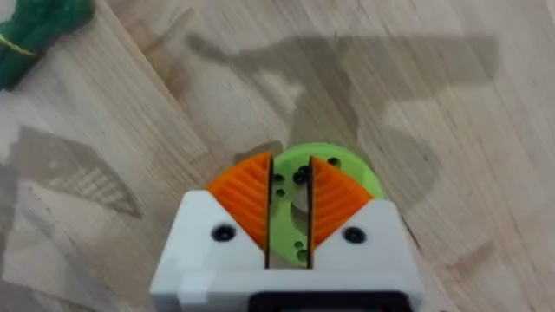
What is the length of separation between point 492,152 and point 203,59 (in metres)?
0.211

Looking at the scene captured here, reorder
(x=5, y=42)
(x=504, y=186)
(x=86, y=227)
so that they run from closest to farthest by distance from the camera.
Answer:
(x=5, y=42)
(x=504, y=186)
(x=86, y=227)

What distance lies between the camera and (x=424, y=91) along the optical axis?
21.5 cm

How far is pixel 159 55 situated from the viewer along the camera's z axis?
219 millimetres

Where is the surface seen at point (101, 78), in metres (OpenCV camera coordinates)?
(-0.128, -0.052, 0.224)

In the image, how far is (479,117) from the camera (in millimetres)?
217

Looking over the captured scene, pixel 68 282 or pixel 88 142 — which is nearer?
pixel 88 142

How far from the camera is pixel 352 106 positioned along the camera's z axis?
21.9cm

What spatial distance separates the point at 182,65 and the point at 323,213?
0.466 feet

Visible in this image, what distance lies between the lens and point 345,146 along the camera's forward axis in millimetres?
225

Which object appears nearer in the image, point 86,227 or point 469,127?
point 469,127

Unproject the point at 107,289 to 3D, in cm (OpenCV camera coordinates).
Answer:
(-14.2, 11.3, 25.9)

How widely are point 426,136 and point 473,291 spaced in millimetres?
128

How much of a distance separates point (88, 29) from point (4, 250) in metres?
0.193

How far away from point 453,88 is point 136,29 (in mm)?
219

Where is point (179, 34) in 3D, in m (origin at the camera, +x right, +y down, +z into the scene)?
(-0.069, -0.080, 0.216)

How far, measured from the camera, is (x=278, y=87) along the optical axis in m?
0.219

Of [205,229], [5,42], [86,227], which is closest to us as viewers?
[205,229]

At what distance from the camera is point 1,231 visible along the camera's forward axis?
254 mm

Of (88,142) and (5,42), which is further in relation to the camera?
(88,142)

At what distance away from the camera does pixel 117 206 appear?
24.4 cm

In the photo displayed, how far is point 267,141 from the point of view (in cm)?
22.7

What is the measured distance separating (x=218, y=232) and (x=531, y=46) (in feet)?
0.745
